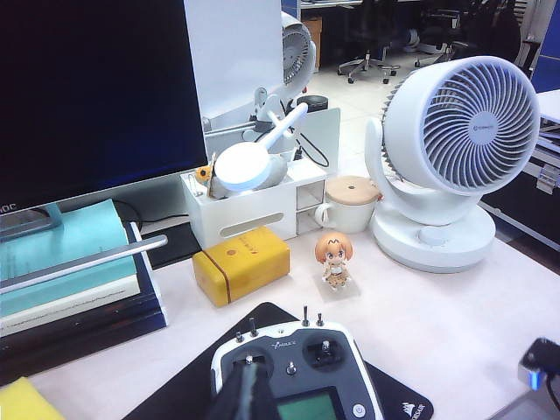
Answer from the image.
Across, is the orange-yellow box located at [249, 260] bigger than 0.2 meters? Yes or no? No.
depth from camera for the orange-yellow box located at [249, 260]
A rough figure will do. Approximately 61 centimeters.
